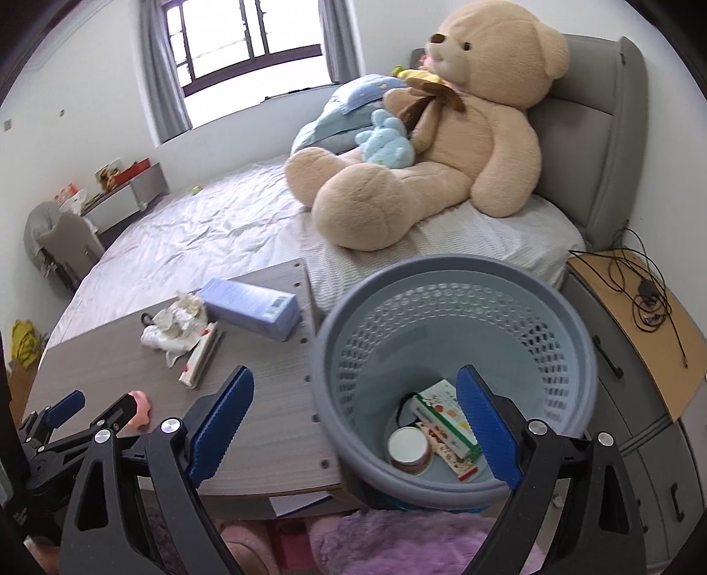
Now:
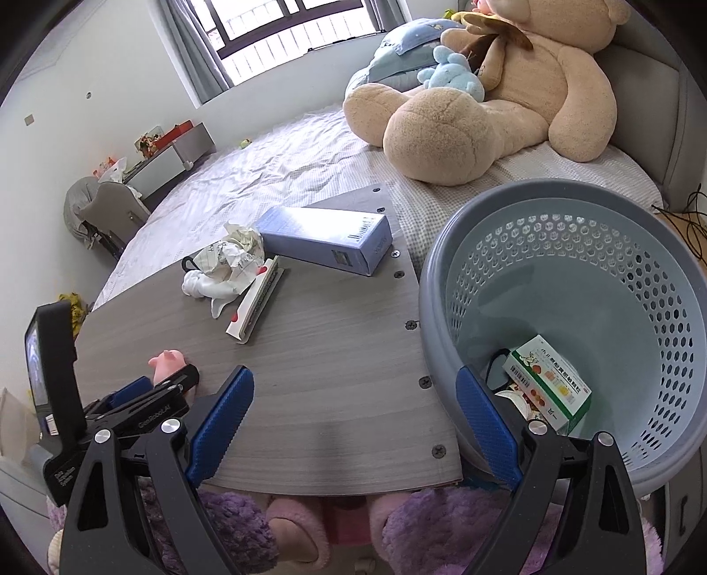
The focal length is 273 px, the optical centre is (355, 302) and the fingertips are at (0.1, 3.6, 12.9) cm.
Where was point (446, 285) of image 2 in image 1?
[334, 350]
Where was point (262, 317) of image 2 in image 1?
[206, 368]
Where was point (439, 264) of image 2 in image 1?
[328, 335]
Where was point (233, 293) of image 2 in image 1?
[183, 349]
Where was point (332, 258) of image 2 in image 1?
[255, 326]
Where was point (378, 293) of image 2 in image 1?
[288, 353]
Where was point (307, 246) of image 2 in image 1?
[238, 317]
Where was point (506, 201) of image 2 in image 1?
[395, 277]
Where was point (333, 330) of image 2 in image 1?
[256, 380]
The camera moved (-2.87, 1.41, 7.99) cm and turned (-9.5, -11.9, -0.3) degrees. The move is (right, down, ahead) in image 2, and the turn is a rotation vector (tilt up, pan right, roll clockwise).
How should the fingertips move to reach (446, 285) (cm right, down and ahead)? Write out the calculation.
In image 1: (334, 350)
Lens distortion: too large to triangulate
Depth ≈ 17.9 cm
Right of the camera ≈ 6.3 cm
Down from the camera ≈ -1.1 cm
From the fingertips = (right, down, depth) - fingertips = (6.3, -1.1, 17.9) - (0.1, 3.6, 12.9) = (6.2, -4.7, 5.0) cm
Would the fingertips close on that exact spot? no
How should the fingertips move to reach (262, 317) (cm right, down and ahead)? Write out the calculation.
In image 1: (206, 368)
Lens distortion: too large to triangulate
Depth ≈ 23.0 cm
Right of the camera ≈ -8.2 cm
Down from the camera ≈ 1.4 cm
From the fingertips = (right, down, depth) - fingertips = (-8.2, 1.4, 23.0) - (0.1, 3.6, 12.9) = (-8.3, -2.2, 10.1) cm
Would the fingertips close on that exact spot? no
